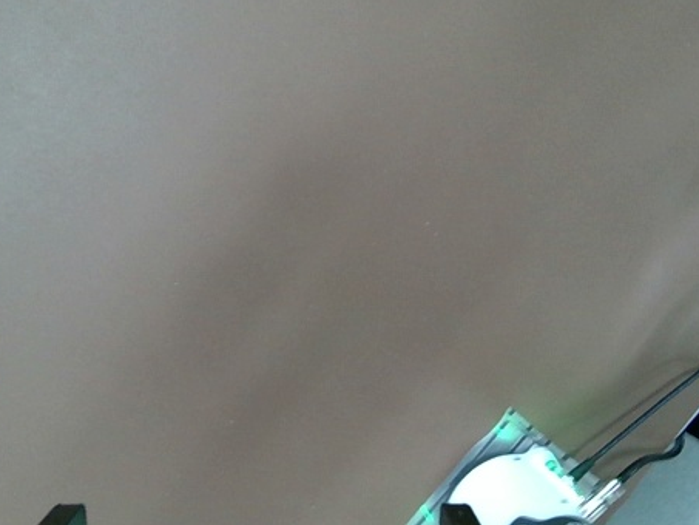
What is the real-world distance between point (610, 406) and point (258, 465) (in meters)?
0.459

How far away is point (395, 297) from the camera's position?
64.1 centimetres

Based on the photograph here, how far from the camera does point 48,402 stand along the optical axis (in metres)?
0.536

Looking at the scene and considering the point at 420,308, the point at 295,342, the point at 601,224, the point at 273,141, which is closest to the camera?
the point at 273,141

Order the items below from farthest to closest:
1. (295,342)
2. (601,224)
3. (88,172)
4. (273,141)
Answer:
(601,224), (295,342), (273,141), (88,172)

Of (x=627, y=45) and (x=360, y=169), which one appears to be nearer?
(x=360, y=169)

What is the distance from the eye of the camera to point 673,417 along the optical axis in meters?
0.833

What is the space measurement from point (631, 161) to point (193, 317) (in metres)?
0.519

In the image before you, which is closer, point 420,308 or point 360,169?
point 360,169

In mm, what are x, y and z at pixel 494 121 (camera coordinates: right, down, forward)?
(149, -145, 637)

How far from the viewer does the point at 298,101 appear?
56.0cm

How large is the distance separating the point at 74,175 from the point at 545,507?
584 mm

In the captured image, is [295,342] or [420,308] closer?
[295,342]

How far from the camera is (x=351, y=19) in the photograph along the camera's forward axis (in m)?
0.562

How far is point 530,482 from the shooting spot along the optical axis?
689 mm

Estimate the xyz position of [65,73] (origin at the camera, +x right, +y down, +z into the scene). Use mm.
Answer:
(-237, -158, 487)

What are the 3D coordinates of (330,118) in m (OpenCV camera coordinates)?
(-0.018, -0.137, 0.575)

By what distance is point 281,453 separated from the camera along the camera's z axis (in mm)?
634

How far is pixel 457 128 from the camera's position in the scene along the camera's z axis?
624mm

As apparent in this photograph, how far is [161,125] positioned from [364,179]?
201 millimetres

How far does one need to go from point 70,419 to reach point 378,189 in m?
0.376

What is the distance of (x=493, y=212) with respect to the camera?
660 millimetres

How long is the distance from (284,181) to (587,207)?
1.165 ft
